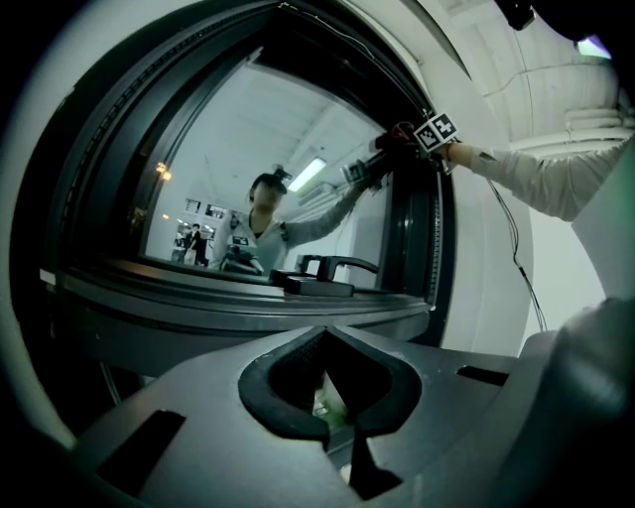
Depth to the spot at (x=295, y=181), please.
about 2512 millimetres
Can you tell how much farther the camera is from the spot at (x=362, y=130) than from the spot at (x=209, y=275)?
about 1343 millimetres
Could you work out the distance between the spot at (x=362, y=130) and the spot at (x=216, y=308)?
about 2235 millimetres
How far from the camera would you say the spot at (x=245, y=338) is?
about 130 millimetres
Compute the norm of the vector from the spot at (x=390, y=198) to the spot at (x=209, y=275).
about 607 millimetres
